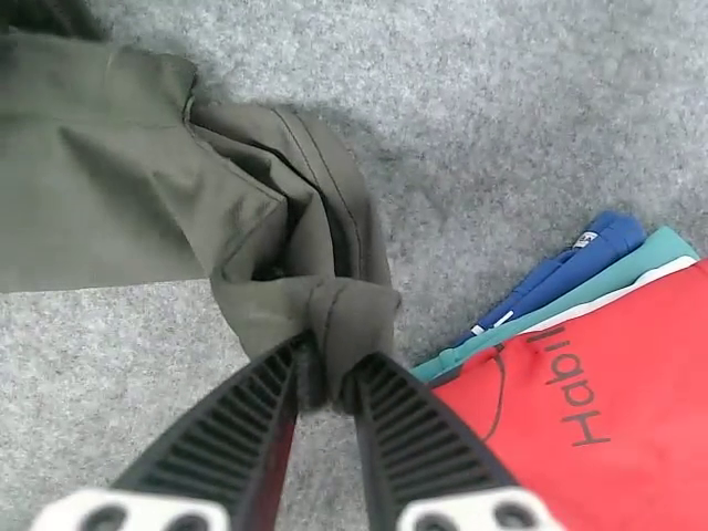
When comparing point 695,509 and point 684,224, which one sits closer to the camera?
point 695,509

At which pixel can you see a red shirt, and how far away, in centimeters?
(620,444), 22.3 centimeters

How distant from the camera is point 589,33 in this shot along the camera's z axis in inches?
10.20

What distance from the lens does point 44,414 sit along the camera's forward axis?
25.9 centimetres

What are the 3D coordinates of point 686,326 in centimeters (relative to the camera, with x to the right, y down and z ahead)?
(14.7, 2.9, 22.0)

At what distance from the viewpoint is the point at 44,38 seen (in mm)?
227

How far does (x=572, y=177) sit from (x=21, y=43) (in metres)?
0.28

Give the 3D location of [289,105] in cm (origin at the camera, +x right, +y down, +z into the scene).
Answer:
(-3.0, -7.7, 24.8)

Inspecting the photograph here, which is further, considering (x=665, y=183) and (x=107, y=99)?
(x=665, y=183)

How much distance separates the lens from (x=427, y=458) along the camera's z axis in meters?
0.09

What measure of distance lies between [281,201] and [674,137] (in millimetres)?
219

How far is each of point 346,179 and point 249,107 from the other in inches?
2.58

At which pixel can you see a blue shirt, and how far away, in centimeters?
(575, 271), 25.7 centimeters

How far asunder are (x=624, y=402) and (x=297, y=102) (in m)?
0.20

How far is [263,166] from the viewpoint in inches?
8.73

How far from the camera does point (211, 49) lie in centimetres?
23.9

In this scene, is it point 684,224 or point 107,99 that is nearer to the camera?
point 107,99

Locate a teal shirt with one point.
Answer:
(653, 249)

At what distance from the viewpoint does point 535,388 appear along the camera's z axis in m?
0.22

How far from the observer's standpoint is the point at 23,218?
0.24 m
